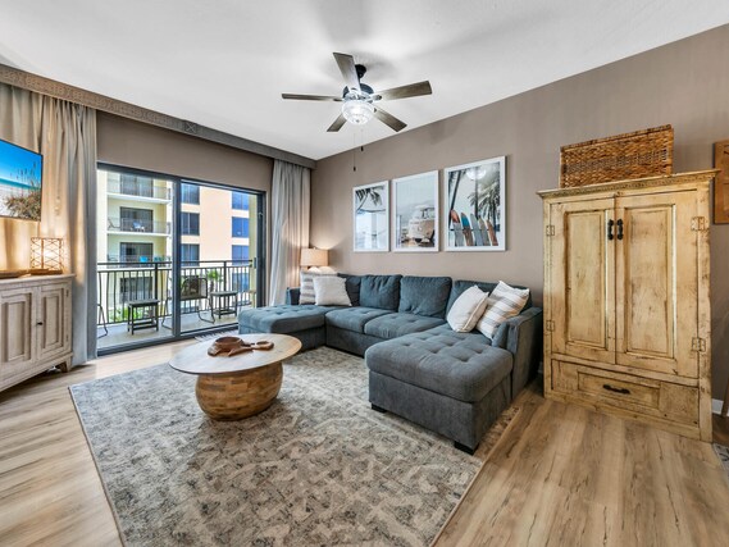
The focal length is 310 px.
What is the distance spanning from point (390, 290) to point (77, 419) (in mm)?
2956

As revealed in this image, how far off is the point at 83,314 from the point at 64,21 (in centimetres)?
249

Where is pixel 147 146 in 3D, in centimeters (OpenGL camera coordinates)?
(-254, 150, -378)

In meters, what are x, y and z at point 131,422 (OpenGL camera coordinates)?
(-1.56, -1.00, -2.16)

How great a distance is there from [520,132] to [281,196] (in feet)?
11.3

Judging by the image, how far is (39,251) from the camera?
3060 millimetres

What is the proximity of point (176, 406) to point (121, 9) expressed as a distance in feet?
8.91

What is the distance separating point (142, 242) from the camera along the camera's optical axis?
4.77 metres

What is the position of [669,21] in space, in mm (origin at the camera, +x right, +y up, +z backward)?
(2094, 1730, -2016)

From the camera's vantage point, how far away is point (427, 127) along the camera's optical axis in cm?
378

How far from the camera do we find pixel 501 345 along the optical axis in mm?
2198

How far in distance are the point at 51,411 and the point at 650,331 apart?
4.19 metres

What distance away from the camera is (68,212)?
10.5ft

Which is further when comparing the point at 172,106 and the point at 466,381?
the point at 172,106

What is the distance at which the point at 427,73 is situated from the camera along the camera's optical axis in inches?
106

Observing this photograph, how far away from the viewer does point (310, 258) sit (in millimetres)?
4817

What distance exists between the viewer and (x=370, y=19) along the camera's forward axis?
2.09m

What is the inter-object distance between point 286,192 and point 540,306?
12.9 ft

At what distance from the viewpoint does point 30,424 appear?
7.12ft

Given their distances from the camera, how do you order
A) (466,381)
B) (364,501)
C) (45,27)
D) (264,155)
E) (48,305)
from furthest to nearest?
(264,155), (48,305), (45,27), (466,381), (364,501)

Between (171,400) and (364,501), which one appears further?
(171,400)

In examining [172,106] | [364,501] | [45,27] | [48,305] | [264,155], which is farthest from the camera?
[264,155]

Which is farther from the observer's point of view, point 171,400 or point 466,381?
point 171,400
